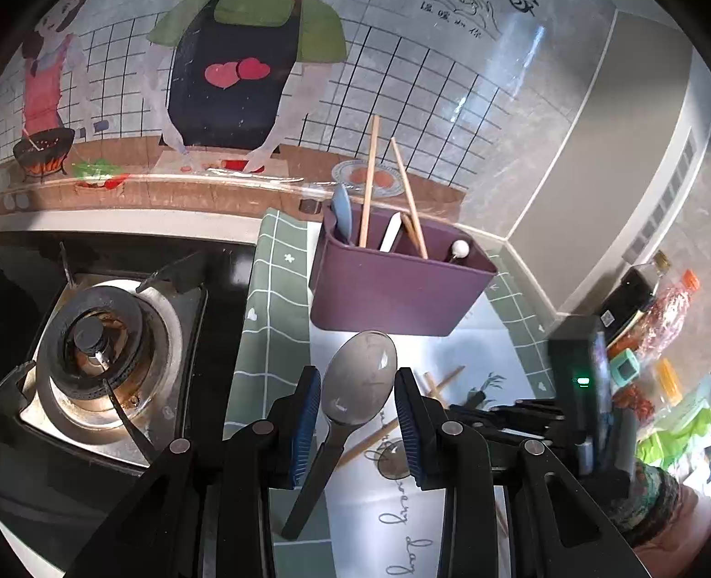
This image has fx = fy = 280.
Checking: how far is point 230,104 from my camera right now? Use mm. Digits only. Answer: 282
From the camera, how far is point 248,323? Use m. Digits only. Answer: 0.258
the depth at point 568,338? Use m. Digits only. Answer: 0.113
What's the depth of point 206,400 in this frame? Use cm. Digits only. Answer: 19.6
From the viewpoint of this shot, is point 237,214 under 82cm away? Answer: yes
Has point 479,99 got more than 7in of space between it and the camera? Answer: yes
